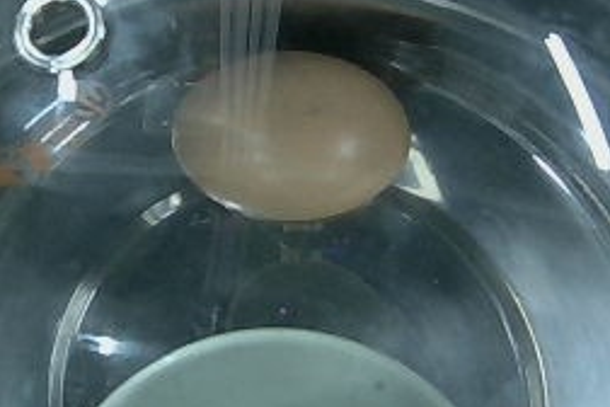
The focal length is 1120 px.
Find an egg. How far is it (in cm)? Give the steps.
Position in the image: (289, 132)
Edges: (173, 136), (410, 136)
Apparent span = 410 - 173 = 237 px
Real span ≈ 6.0 cm
Distance from the camera = focal length × real span / apparent span = 1120 × 6.0 / 237 = 28.4 cm
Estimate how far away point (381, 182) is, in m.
0.289
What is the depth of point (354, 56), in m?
0.264
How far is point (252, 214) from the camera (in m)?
0.299
